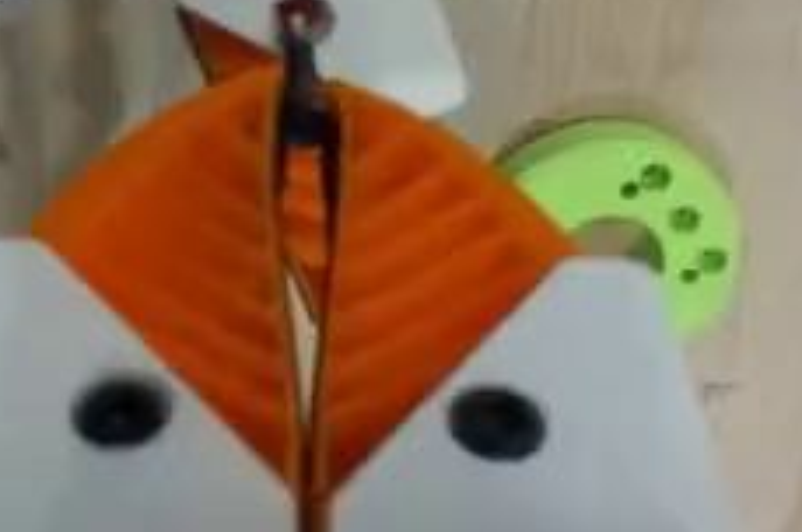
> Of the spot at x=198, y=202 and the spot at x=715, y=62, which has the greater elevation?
the spot at x=198, y=202
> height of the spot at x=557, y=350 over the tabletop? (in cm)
around 29.0 centimeters
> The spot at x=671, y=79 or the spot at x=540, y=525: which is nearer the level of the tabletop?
the spot at x=671, y=79
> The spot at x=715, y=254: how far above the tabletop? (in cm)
around 1.7 centimeters
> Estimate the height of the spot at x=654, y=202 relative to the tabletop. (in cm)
around 2.2 centimeters
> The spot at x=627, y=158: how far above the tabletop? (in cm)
around 2.0 centimeters
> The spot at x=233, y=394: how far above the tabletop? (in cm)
around 29.2 centimeters
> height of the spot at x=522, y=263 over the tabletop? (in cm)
around 27.8 centimeters
